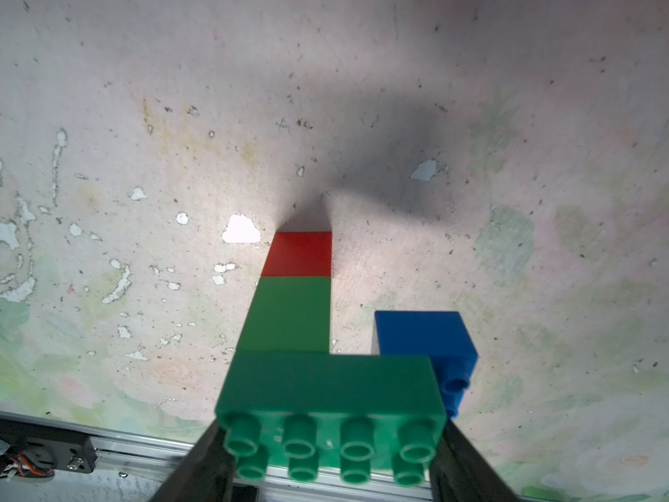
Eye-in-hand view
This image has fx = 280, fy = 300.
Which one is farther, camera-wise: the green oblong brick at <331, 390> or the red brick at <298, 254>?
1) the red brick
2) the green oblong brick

1) the red brick

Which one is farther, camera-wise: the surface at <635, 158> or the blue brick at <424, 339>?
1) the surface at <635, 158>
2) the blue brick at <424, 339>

1) the surface at <635, 158>

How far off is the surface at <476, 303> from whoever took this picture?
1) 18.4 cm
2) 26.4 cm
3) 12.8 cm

1) 18.4 cm

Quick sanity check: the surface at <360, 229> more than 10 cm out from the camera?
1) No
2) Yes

2) Yes

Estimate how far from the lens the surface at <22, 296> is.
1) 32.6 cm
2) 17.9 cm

2) 17.9 cm

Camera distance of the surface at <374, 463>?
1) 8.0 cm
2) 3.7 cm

1) 8.0 cm

